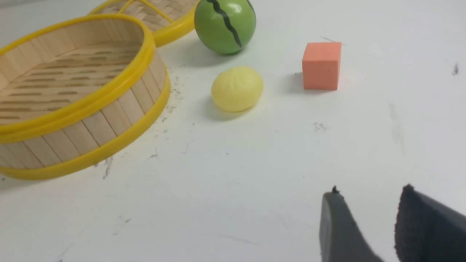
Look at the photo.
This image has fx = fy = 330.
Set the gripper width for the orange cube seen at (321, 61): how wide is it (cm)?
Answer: ~3.4 cm.
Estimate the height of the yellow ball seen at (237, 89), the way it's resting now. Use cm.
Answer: ~3.7 cm.
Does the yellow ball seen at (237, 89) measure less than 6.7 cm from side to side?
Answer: Yep.
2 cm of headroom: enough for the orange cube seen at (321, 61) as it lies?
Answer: Nope.
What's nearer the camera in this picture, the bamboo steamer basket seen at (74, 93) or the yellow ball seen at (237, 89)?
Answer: The yellow ball.
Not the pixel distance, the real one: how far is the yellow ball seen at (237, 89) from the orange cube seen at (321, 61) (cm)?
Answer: ~8.0 cm.
